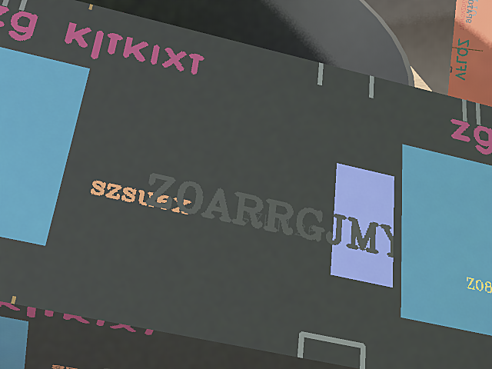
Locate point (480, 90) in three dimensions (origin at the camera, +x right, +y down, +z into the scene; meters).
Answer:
(0.136, -0.055, 0.471)

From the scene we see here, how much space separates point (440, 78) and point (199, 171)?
2.204ft

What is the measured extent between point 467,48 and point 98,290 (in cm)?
33.9

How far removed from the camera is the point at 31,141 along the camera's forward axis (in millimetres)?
198

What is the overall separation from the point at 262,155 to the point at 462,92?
294 millimetres

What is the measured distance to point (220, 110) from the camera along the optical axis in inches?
8.56

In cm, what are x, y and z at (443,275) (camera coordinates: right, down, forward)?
(5.2, 2.4, 21.1)

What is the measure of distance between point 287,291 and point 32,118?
7.6 centimetres

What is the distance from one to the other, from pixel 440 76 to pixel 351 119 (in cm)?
63.7

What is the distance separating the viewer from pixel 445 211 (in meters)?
0.221

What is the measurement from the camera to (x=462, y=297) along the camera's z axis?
0.688 ft

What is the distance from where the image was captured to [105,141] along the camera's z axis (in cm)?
20.4

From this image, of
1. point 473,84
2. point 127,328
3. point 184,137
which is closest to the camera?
point 127,328

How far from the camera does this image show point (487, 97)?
1.543ft

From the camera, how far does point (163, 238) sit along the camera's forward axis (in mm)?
196

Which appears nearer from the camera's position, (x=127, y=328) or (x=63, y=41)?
(x=127, y=328)

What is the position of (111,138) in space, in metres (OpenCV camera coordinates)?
(-0.034, -0.012, 0.205)

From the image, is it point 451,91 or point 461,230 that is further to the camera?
point 451,91

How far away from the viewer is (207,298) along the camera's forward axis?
19.1 cm

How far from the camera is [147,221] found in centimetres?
19.7

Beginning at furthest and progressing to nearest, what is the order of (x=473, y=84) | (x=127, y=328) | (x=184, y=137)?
(x=473, y=84) → (x=184, y=137) → (x=127, y=328)

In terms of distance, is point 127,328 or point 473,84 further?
point 473,84

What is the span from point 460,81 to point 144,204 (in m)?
0.321
